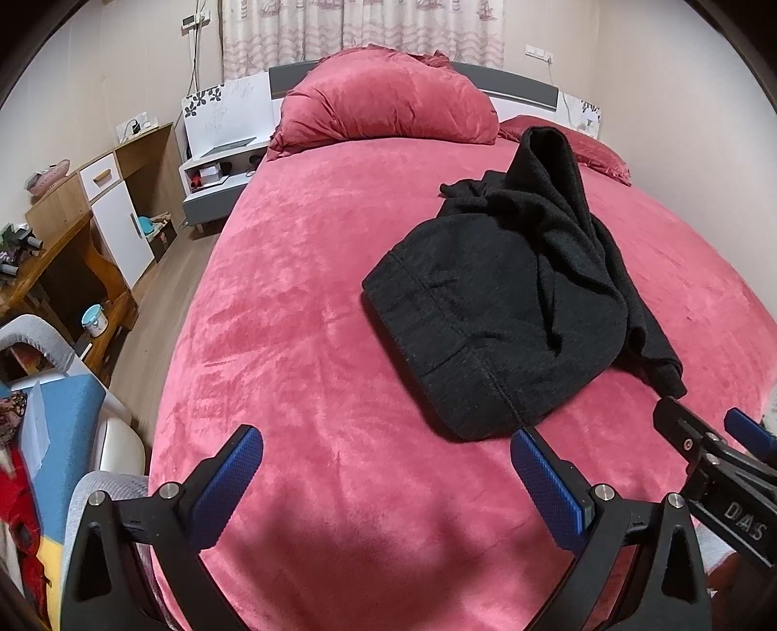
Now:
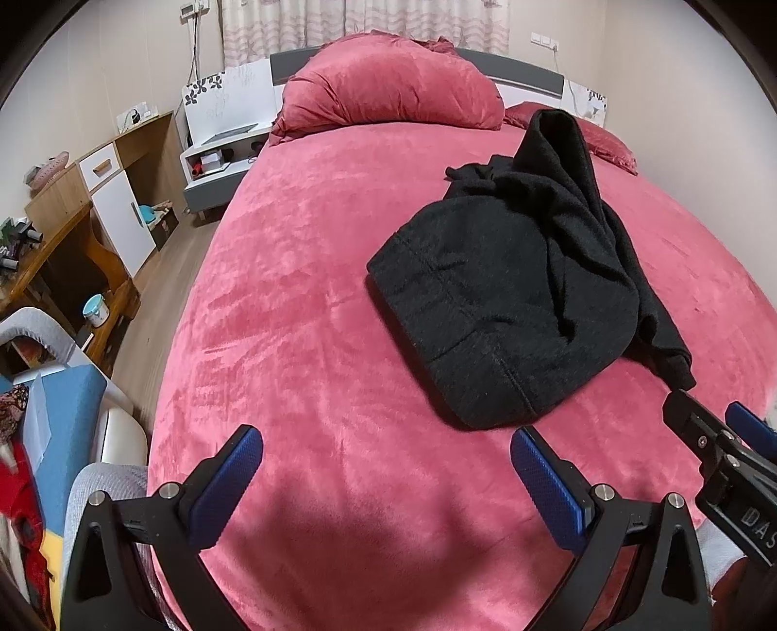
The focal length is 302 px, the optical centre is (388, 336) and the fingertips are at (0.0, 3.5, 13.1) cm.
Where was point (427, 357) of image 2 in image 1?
[419, 372]
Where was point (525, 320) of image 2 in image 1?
[514, 335]
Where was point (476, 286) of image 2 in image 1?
[466, 303]
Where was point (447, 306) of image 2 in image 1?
[439, 322]
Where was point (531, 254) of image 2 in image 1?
[521, 270]
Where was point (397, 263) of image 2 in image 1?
[391, 281]
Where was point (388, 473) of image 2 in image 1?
[382, 482]
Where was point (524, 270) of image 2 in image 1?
[514, 286]
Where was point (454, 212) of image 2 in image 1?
[447, 230]
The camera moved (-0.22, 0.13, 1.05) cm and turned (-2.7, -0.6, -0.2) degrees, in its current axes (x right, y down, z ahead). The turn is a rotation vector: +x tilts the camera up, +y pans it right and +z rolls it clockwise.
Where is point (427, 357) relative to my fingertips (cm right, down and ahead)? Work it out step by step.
Same point in image 1: (419, 372)
Lens distortion: small
With the camera's turn undone = (419, 372) rotated by (2.7, 0.6, 0.2) degrees = (422, 358)
Shift in x = 422 - 427 = -5 px, too small to triangulate
Depth by eye: about 23.2 cm
Right of the camera = (x - centre x) * depth / focal length = (427 - 388) * 23.2 / 302 = 3.0 cm
Down from the camera = (y - centre y) * depth / focal length = (357 - 336) * 23.2 / 302 = 1.6 cm
From the fingertips = (right, down, depth) - fingertips = (3.0, 1.6, 23.2) - (0.0, 3.5, 13.1) = (3.0, -1.9, 10.1) cm
Between the fingers? no
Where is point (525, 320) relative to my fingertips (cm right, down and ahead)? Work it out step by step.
Same point in image 1: (514, 335)
Lens distortion: small
With the camera's turn undone = (514, 335) rotated by (2.7, 0.6, 0.2) degrees = (518, 321)
Shift in x = 518 - 525 = -7 px, too small to triangulate
Depth by eye: about 22.2 cm
Right of the camera: about 11.0 cm
Down from the camera: about -1.3 cm
From the fingertips = (right, down, depth) - fingertips = (11.0, -1.3, 22.2) - (0.0, 3.5, 13.1) = (11.0, -4.8, 9.1) cm
Between the fingers? no
